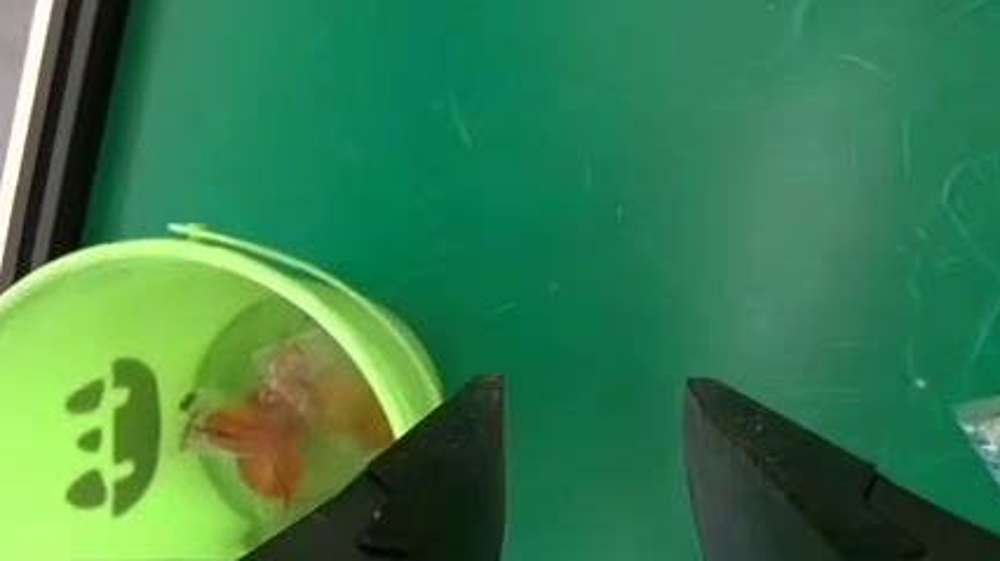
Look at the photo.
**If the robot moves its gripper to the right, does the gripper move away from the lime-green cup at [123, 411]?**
yes

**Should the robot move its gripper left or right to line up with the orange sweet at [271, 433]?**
left

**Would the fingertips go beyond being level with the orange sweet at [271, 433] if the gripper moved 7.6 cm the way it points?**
no

